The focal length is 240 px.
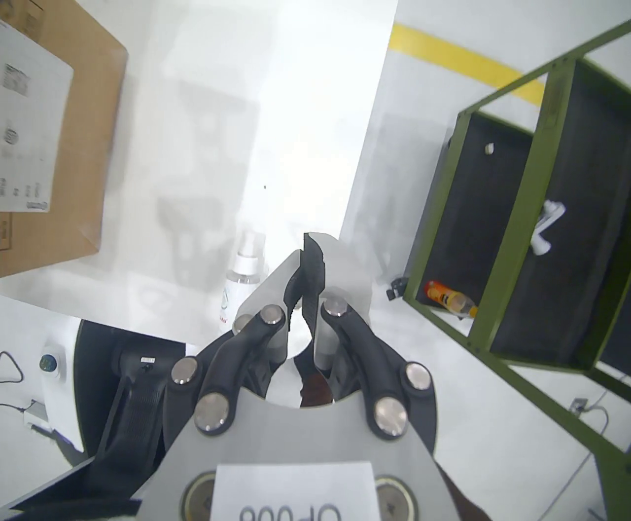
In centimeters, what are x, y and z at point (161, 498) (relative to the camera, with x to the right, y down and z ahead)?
(-2.9, 5.0, 4.2)

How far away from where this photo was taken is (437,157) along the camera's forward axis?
0.853m

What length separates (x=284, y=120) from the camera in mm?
261

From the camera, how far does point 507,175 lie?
2.489 feet

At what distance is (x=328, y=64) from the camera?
25.3 centimetres

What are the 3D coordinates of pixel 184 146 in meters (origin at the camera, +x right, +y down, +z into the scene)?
(-0.138, -0.116, 0.262)

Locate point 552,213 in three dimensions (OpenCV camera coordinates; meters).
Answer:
(0.515, -0.076, 0.451)

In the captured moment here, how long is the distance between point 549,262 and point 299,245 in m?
0.602

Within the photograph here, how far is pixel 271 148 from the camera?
10.46 inches

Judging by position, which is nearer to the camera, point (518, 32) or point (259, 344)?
point (259, 344)

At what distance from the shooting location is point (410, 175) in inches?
33.74

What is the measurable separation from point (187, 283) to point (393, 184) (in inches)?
30.96

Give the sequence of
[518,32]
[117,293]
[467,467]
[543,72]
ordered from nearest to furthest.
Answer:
[117,293] → [543,72] → [518,32] → [467,467]

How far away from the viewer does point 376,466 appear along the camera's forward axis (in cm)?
4.8

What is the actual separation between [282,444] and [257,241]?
242 millimetres

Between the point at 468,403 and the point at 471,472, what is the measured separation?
0.462 m

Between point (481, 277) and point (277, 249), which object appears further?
point (481, 277)

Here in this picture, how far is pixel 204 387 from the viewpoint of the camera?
63 mm

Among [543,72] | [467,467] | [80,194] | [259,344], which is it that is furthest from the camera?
[467,467]

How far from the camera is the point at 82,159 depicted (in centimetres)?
22.6

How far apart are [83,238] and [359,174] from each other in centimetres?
77.9

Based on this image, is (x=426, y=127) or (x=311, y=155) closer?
(x=311, y=155)

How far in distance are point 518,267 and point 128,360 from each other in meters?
1.014
